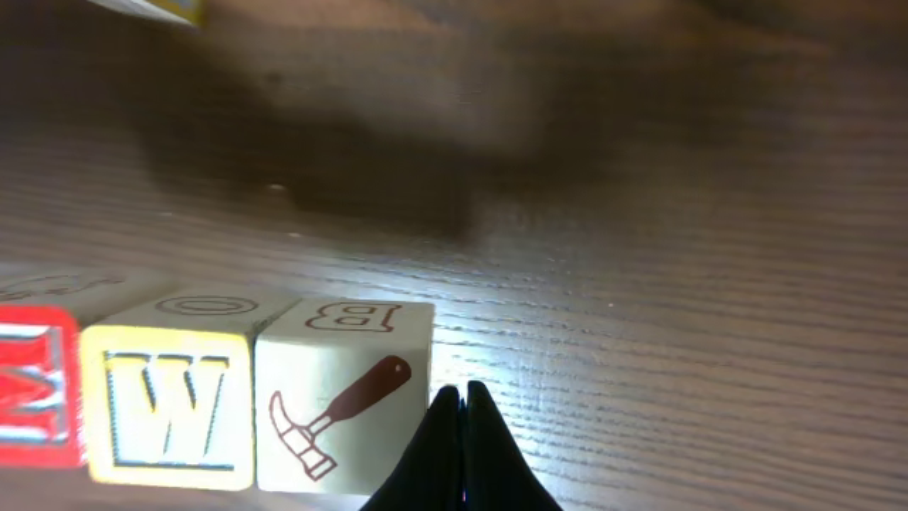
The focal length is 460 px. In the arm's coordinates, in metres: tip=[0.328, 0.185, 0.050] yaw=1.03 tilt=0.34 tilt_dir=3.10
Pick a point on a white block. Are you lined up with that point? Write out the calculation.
White block: pixel (341, 405)
Where the gripper would land: (480, 335)
Gap right in the picture ≈ -0.017 m
Gap up in the picture ≈ 0.009 m (measured parallel to the ground, though from here the point appears below the landing spot)
Picture right, in the arm's axes = (cos(yaw), sin(yaw)) = (cos(1.03), sin(1.03)) = (0.515, 0.857)
Picture up, in the arm's axes = (-sin(yaw), cos(yaw)) = (-0.857, 0.515)
Move = gap right * picture right + gap up * picture up = -0.017 * (0.515, 0.857) + 0.009 * (-0.857, 0.515) = (-0.016, -0.010) m
New position = tip + move = (0.328, 0.185) + (-0.016, -0.010) = (0.312, 0.175) m
Distance to move = sqrt((-0.016)^2 + (-0.010)^2) = 0.019 m
Lined up (within 0.02 m)? 0.019 < 0.02, so yes
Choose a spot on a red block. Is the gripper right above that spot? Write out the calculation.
Red block: pixel (34, 391)
Where the gripper would land: (480, 335)
Gap right in the picture ≈ -0.076 m
Gap up in the picture ≈ 0.009 m (measured parallel to the ground, though from here the point appears below the landing spot)
Picture right, in the arm's axes = (cos(yaw), sin(yaw)) = (cos(1.03), sin(1.03)) = (0.515, 0.857)
Picture up, in the arm's axes = (-sin(yaw), cos(yaw)) = (-0.857, 0.515)
Move = gap right * picture right + gap up * picture up = -0.076 * (0.515, 0.857) + 0.009 * (-0.857, 0.515) = (-0.047, -0.060) m
New position = tip + move = (0.328, 0.185) + (-0.047, -0.060) = (0.281, 0.125) m
Distance to move = sqrt((-0.047)^2 + (-0.060)^2) = 0.076 m
Lined up (within 0.02 m)? 0.076 >= 0.02, so no
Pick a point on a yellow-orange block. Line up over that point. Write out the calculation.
Yellow-orange block: pixel (169, 405)
Where the gripper would land: (480, 335)
Gap right in the picture ≈ -0.048 m
Gap up in the picture ≈ 0.008 m (measured parallel to the ground, though from here the point appears below the landing spot)
Picture right, in the arm's axes = (cos(yaw), sin(yaw)) = (cos(1.03), sin(1.03)) = (0.515, 0.857)
Picture up, in the arm's axes = (-sin(yaw), cos(yaw)) = (-0.857, 0.515)
Move = gap right * picture right + gap up * picture up = -0.048 * (0.515, 0.857) + 0.008 * (-0.857, 0.515) = (-0.032, -0.037) m
New position = tip + move = (0.328, 0.185) + (-0.032, -0.037) = (0.296, 0.148) m
Distance to move = sqrt((-0.032)^2 + (-0.037)^2) = 0.049 m
Lined up before moving (within 0.02 m)? 0.049 >= 0.02, so no
